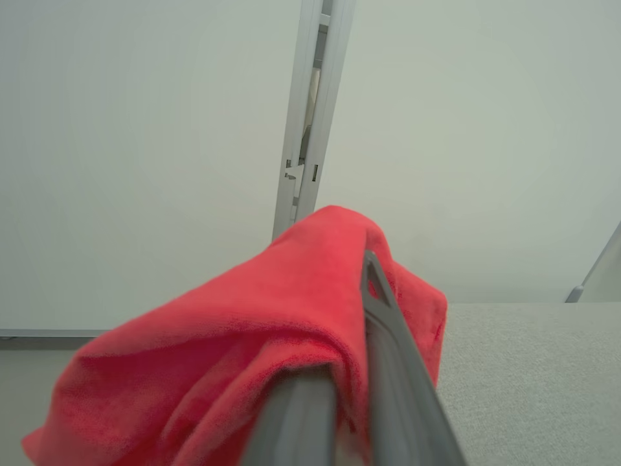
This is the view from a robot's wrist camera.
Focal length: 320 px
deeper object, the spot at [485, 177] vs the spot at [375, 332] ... spot at [485, 177]
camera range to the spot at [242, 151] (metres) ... 0.629
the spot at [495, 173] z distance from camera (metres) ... 0.704
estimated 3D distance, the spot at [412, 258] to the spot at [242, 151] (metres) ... 0.465
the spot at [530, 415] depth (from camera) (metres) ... 0.310
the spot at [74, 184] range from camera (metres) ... 0.614
